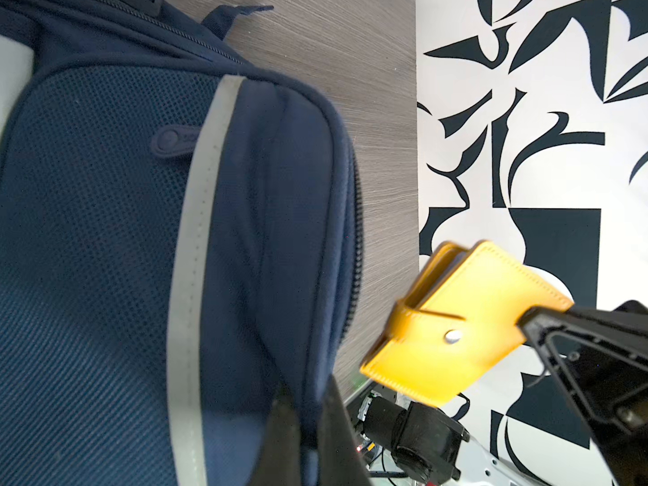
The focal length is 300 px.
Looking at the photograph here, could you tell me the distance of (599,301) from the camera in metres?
0.580

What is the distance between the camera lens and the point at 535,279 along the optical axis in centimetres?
17.1

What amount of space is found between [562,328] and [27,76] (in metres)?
0.298

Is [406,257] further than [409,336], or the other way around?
[406,257]

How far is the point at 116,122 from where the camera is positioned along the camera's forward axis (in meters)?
0.113

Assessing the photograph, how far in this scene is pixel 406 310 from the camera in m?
0.174

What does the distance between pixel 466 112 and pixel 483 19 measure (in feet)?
0.541

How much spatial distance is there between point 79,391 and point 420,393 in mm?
187

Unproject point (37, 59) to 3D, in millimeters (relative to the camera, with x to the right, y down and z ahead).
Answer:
(-139, -83, 130)

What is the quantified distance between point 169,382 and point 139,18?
0.576ft

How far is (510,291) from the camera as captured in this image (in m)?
0.171

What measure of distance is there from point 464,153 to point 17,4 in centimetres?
71.0

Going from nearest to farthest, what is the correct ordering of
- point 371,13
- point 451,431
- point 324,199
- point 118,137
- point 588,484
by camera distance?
point 324,199 < point 118,137 < point 451,431 < point 371,13 < point 588,484

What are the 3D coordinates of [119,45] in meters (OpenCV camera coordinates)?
(-0.109, -0.098, 0.146)

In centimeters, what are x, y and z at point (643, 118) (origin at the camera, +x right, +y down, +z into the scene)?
(50.2, -18.6, 50.1)

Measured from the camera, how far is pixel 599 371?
0.183m

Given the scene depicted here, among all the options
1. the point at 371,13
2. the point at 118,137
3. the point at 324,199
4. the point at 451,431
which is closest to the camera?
the point at 324,199

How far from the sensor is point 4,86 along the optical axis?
0.393 ft

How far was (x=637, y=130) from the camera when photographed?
507 mm

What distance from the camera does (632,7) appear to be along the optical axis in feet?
1.579

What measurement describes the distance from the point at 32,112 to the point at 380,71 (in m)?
0.523

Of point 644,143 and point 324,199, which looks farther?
point 644,143

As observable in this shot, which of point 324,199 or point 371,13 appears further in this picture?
point 371,13
